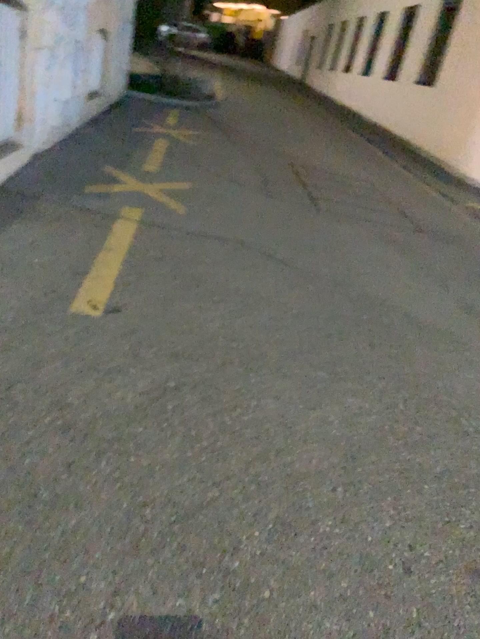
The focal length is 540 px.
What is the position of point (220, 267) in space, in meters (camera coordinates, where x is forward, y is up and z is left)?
(3.53, 0.30, 0.13)

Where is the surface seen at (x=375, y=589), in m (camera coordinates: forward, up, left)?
(1.60, -0.83, -0.41)

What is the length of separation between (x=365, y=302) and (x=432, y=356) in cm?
66

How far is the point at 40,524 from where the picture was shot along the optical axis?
1524mm

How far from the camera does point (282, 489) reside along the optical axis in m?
1.87

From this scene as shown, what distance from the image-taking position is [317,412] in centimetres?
234

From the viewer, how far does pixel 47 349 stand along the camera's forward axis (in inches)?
89.6

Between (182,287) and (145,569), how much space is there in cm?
186

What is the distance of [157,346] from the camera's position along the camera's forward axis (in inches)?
98.0

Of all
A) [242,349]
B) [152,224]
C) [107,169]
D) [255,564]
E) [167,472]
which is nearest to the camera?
[255,564]

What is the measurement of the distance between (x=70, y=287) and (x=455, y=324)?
248 centimetres

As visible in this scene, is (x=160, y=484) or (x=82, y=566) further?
(x=160, y=484)

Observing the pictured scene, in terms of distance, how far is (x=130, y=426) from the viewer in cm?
198

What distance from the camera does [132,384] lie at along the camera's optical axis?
7.21 ft

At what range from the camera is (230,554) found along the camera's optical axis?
1585mm

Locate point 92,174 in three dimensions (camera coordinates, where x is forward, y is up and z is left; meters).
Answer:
(4.65, 1.20, 1.27)

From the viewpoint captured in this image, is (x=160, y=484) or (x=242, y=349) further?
(x=242, y=349)

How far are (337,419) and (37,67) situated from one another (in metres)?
3.53

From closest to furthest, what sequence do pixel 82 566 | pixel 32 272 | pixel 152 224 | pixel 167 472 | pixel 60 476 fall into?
pixel 82 566
pixel 60 476
pixel 167 472
pixel 32 272
pixel 152 224

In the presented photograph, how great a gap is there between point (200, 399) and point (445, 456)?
41.6 inches

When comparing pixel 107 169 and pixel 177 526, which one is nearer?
pixel 177 526

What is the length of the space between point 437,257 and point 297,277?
1916 mm

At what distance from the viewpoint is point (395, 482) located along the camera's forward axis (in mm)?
2047
